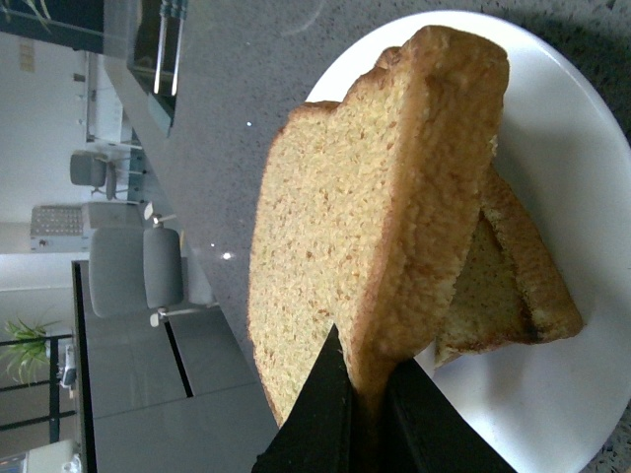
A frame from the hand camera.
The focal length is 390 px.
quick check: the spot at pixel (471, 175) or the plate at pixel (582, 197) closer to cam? the spot at pixel (471, 175)
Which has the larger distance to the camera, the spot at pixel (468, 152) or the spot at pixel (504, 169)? the spot at pixel (504, 169)
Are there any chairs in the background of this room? Yes, grey ones
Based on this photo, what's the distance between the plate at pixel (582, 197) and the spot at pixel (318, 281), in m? 0.086 m
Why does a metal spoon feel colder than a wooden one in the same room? Metal conducts heat away from your hand faster than wood does.
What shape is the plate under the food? The plate is round.
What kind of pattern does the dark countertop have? Fine speckles
